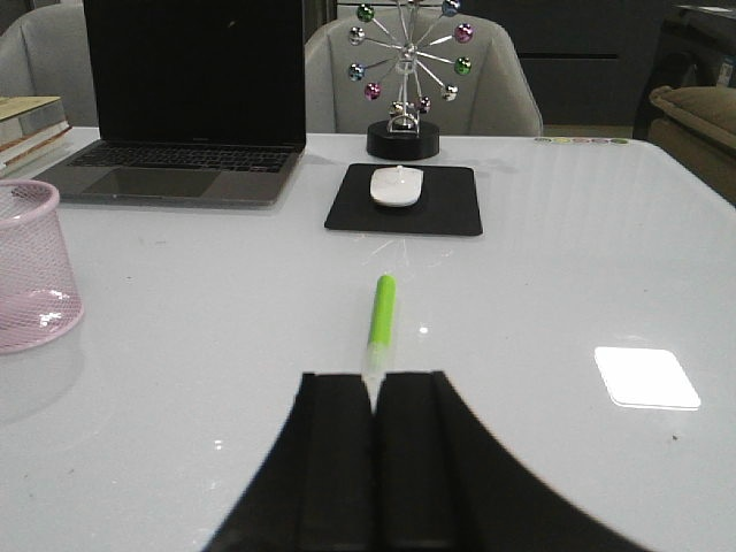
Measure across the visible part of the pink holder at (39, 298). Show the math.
True size ≈ 12.0 cm
Edge pixels: (41, 182), (41, 343)
Size in pixels = 343 − 182 = 161 px
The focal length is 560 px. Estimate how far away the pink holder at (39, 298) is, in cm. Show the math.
Depth = focal length × true size ÷ size in pixels = 560 × 12.0 ÷ 161 = 41.7 cm
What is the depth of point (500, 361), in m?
0.399
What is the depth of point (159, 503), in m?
0.296
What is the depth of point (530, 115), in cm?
91.1
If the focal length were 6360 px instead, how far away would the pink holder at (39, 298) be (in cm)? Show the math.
Depth = focal length × true size ÷ size in pixels = 6360 × 12.0 ÷ 161 = 474.0 cm
